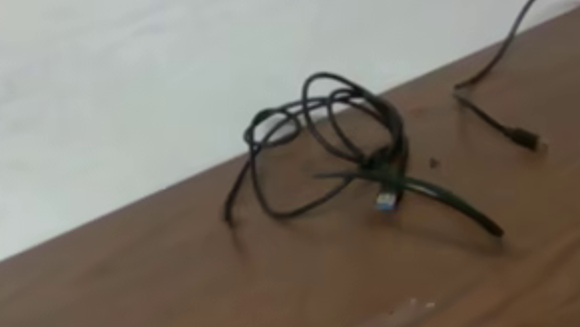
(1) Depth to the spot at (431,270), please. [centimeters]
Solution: About 37.8 cm.
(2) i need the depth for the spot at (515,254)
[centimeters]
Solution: About 36.4 cm.
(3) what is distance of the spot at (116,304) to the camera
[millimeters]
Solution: About 477 mm.
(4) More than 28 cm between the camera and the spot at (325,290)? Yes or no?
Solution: Yes.
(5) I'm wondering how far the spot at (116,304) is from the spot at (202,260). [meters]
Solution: About 0.072 m.
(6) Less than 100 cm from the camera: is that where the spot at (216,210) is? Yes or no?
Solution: Yes.
